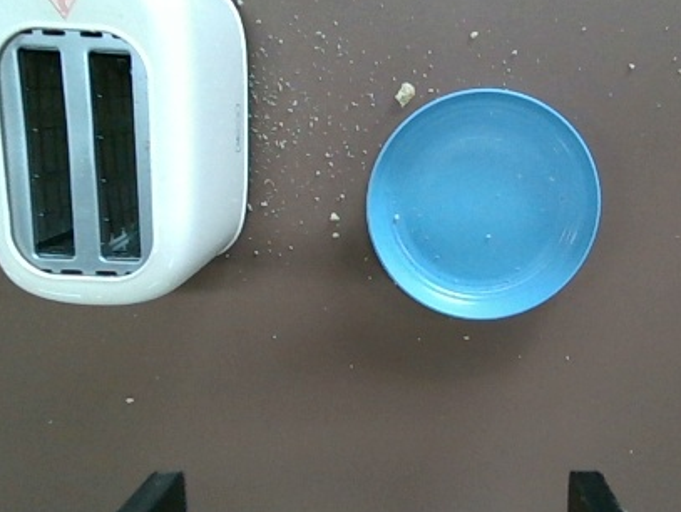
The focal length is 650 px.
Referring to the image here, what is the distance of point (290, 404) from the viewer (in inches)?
24.44

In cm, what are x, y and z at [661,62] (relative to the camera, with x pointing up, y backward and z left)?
(16.2, -50.9, -26.9)

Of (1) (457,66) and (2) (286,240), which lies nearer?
(1) (457,66)

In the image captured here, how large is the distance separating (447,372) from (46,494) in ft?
1.332

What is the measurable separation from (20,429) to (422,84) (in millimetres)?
490

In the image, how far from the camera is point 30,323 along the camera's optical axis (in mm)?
620

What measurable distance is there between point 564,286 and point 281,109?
0.962ft

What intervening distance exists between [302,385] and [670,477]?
1.220 ft

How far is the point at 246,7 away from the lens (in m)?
0.533

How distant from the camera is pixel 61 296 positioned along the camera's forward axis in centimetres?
43.2

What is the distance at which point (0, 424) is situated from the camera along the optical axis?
2.130 feet

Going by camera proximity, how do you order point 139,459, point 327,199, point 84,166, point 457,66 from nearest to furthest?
1. point 84,166
2. point 457,66
3. point 327,199
4. point 139,459

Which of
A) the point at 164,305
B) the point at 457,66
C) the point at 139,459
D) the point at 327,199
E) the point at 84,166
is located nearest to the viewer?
the point at 84,166

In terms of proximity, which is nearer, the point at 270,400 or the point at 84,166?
the point at 84,166

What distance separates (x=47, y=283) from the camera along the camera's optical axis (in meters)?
0.427

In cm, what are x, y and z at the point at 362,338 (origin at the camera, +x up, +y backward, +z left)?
(-7.5, -59.7, -2.1)

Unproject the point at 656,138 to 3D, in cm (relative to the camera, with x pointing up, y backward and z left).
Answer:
(10.2, -52.5, -27.2)

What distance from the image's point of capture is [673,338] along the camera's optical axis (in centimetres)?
57.0

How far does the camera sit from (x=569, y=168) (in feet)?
1.728

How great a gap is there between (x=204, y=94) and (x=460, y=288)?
0.273m

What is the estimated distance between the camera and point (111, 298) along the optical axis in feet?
1.409

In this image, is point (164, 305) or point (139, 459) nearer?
point (164, 305)

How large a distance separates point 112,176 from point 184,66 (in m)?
0.091
